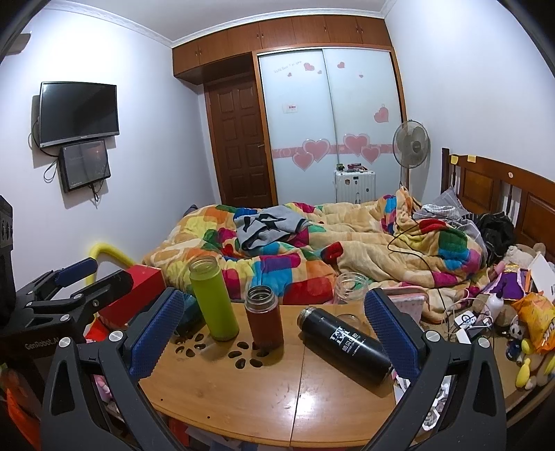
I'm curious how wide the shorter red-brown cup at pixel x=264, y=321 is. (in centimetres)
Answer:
5.8cm.
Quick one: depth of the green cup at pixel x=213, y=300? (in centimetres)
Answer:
36.7cm.
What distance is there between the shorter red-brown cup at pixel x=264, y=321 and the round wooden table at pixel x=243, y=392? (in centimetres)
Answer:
13.7cm.
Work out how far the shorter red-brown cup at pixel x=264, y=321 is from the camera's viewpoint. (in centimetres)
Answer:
34.3cm.
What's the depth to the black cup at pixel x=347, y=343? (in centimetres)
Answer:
30.0cm.
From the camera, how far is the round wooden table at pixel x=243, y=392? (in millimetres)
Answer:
284mm.
